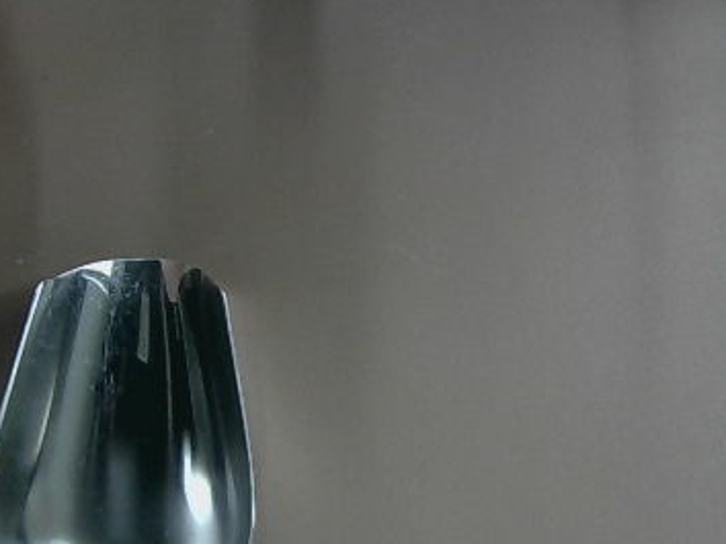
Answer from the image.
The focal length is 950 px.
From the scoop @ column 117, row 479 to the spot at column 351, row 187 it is 14.2 cm.
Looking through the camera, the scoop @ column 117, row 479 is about 35.8 cm away.
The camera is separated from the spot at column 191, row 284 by 37.4 cm.
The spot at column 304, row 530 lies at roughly 37.7 cm from the camera.
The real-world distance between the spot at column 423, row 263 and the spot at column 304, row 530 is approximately 11.6 cm.
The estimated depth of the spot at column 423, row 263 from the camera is 38.1 cm.
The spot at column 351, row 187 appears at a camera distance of 38.3 cm.
